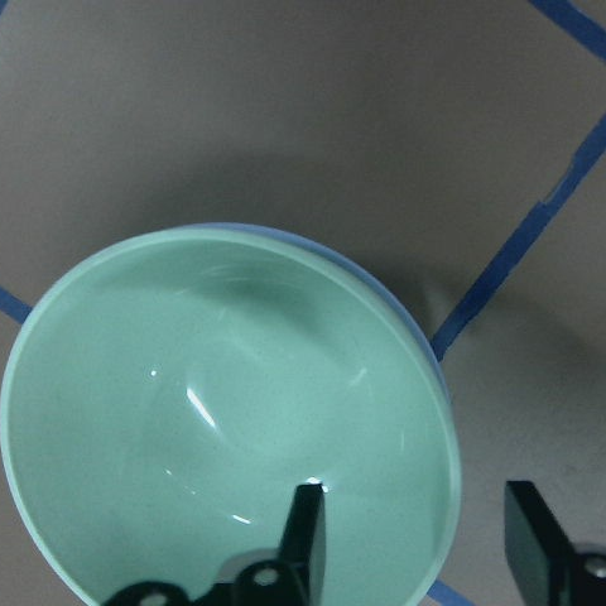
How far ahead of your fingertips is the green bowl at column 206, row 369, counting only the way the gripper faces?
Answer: approx. 9.6 centimeters
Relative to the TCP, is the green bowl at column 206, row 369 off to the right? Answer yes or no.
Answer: no
